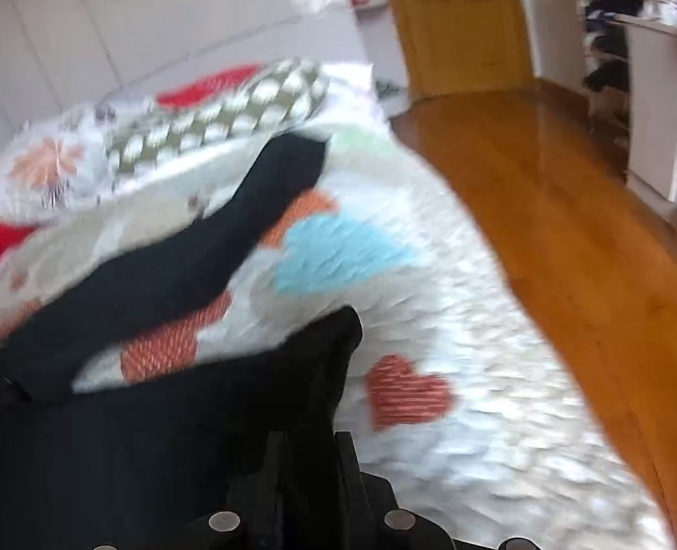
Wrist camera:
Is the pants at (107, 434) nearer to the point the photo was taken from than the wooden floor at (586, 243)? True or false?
True.
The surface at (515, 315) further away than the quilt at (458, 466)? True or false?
True.
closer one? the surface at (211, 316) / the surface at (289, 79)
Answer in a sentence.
Of the surface at (211, 316) and the surface at (289, 79), the one in front from the camera's view is the surface at (211, 316).
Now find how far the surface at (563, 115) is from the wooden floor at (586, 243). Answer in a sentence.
The distance of the wooden floor at (586, 243) from the surface at (563, 115) is about 142.6 centimetres.
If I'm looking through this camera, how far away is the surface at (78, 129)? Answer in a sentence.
From where the picture was taken, the surface at (78, 129) is about 72.5 centimetres away.
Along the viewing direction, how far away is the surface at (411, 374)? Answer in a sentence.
Relative to the camera, the surface at (411, 374) sits at a depth of 19.1 centimetres.
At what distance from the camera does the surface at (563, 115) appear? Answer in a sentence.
From where the picture was taken, the surface at (563, 115) is about 197.9 centimetres away.
